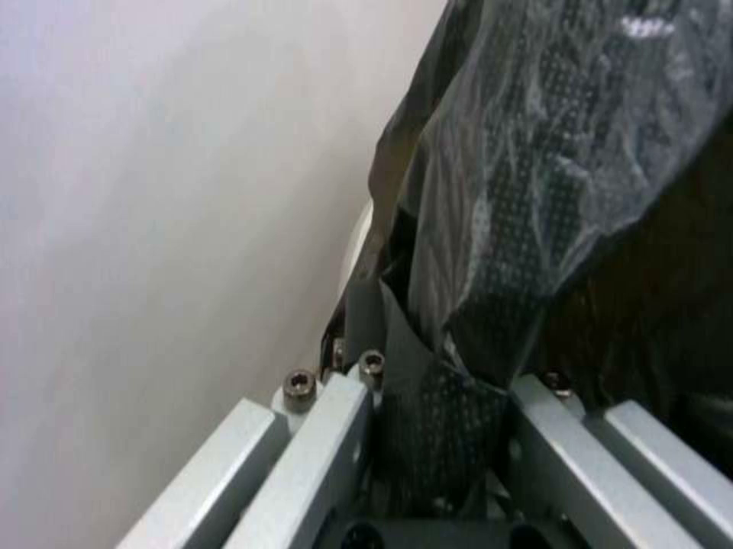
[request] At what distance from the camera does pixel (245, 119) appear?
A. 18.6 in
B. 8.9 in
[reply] B. 8.9 in
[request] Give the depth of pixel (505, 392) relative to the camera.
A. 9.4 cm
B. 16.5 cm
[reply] A. 9.4 cm
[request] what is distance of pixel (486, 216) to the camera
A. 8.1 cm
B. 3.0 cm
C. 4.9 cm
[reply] A. 8.1 cm
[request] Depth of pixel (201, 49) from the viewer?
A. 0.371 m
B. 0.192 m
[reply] B. 0.192 m
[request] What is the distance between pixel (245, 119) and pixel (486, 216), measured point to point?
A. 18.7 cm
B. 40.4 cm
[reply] A. 18.7 cm
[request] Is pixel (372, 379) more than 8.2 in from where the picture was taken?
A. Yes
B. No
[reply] B. No
